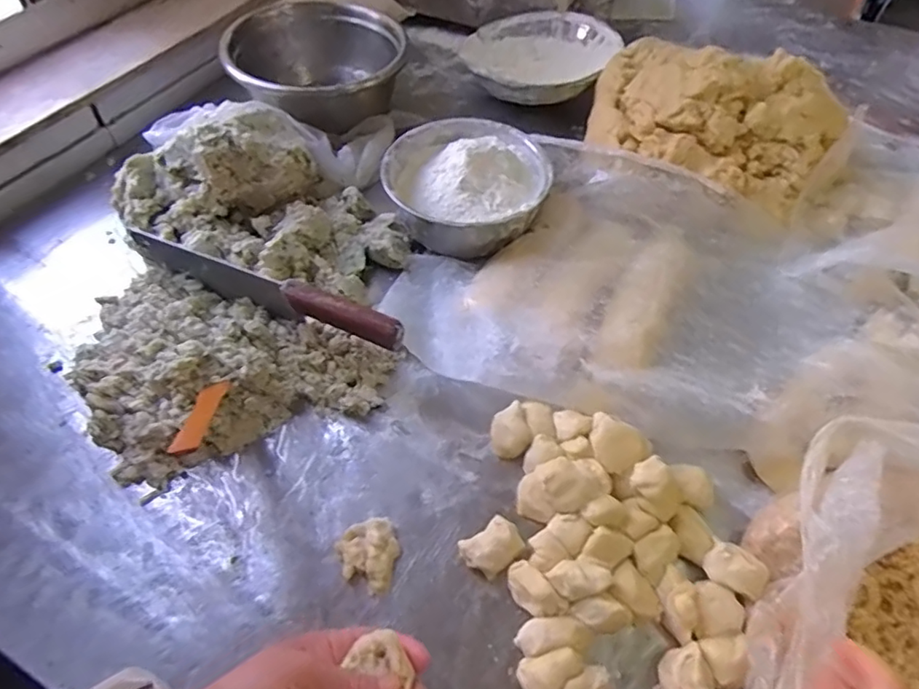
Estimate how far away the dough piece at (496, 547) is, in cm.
47.5
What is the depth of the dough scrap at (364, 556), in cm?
47.4
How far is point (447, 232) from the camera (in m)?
0.64
